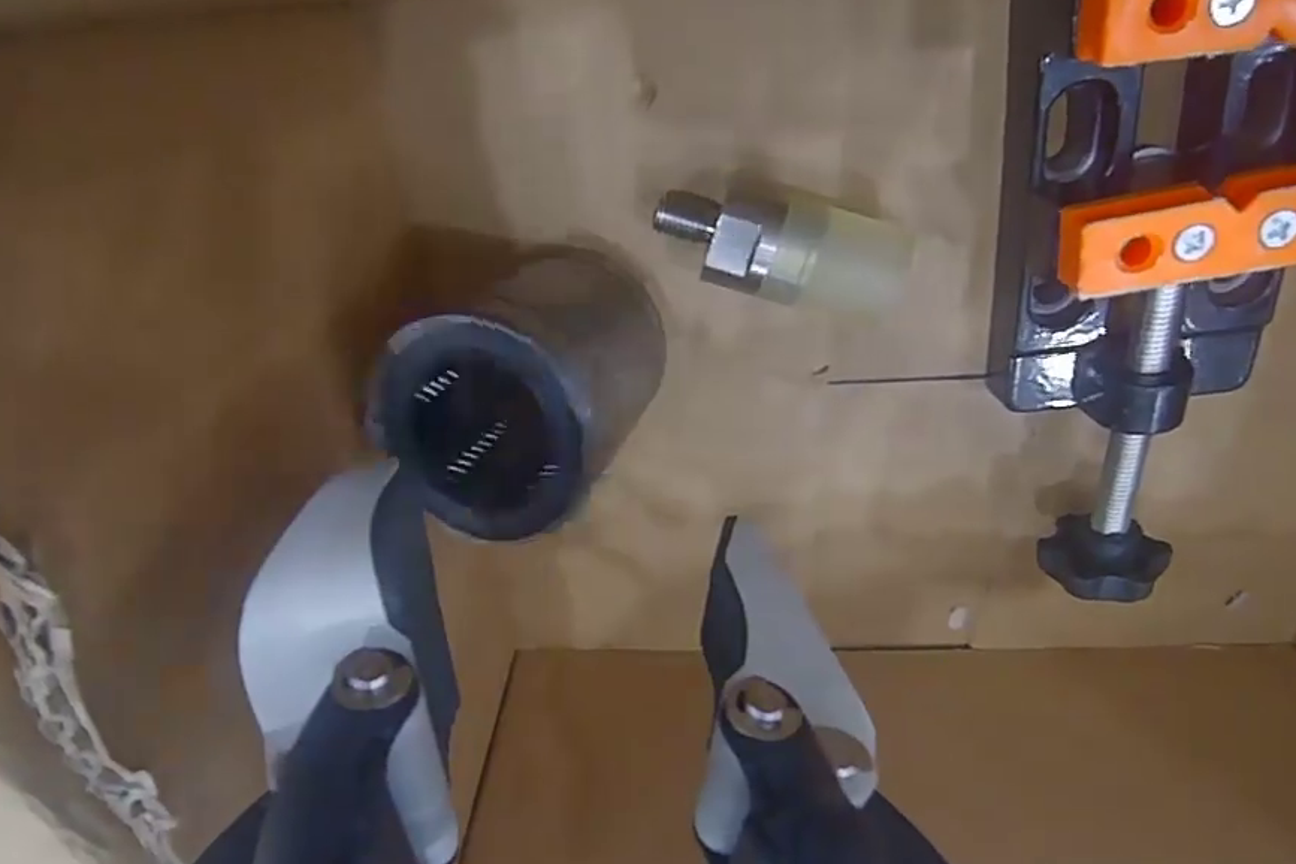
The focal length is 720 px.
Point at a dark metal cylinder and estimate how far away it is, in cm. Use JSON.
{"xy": [501, 405], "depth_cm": 14.6}
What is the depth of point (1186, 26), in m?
0.11
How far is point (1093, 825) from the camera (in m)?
0.21
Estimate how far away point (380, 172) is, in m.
0.17
